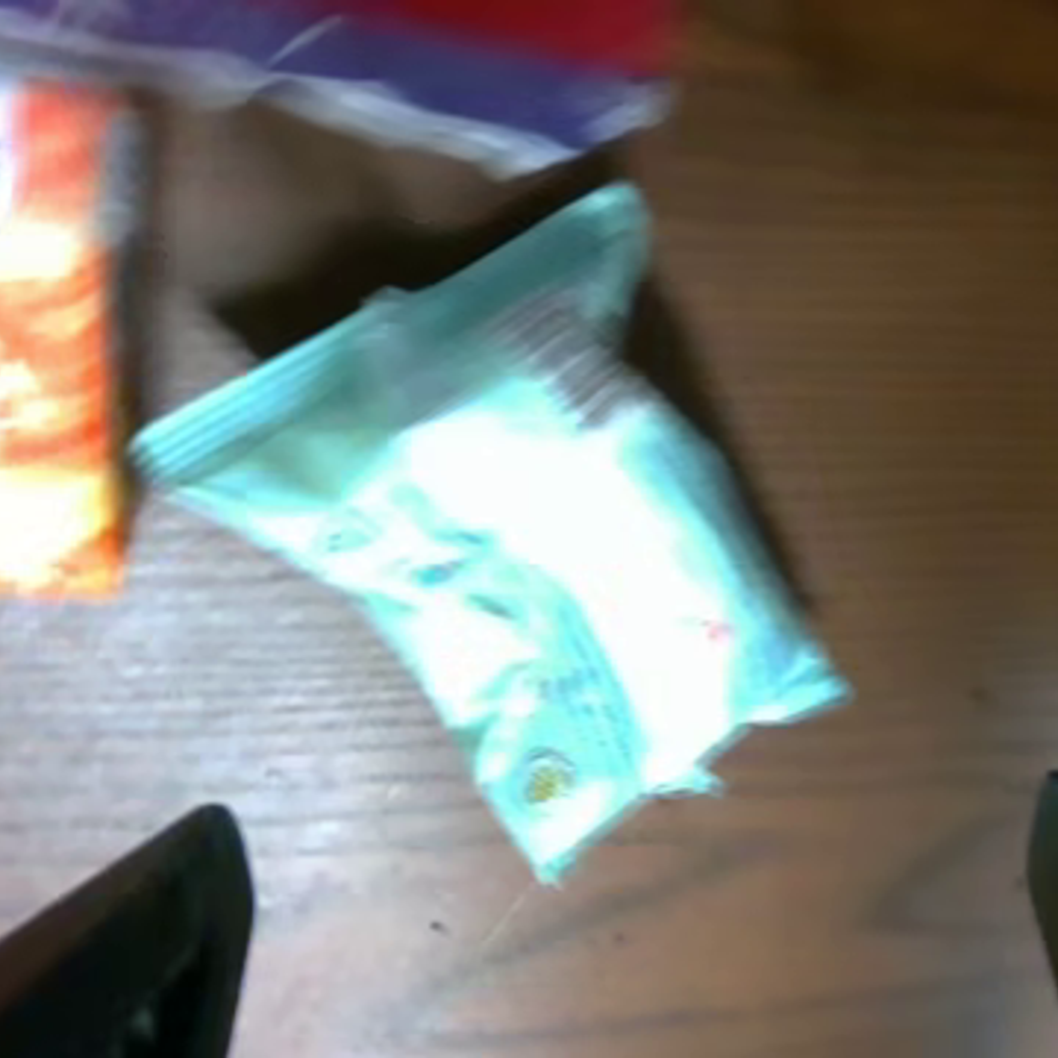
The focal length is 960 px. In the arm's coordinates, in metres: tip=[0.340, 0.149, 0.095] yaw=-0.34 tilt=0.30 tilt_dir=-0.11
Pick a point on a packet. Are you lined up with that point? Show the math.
Packet: pixel (442, 454)
Going straight down, the gripper lands at: (485, 576)
Error right in the picture ≈ -0.007 m
Error up in the picture ≈ 0.024 m
Picture right, in the arm's axes = (cos(yaw), sin(yaw)) = (cos(-0.34), sin(-0.34)) = (0.943, -0.333)
Picture up, in the arm's axes = (-sin(yaw), cos(yaw)) = (0.333, 0.943)
Move = error right * picture right + error up * picture up = -0.007 * (0.943, -0.333) + 0.024 * (0.333, 0.943) = (0.001, 0.025) m
Target = tip + move = (0.340, 0.149) + (0.001, 0.025) = (0.341, 0.174) m
Length of the move = sqrt(0.001^2 + 0.025^2) = 0.025 m
Lined up (within 0.02 m)? 0.025 >= 0.02, so no
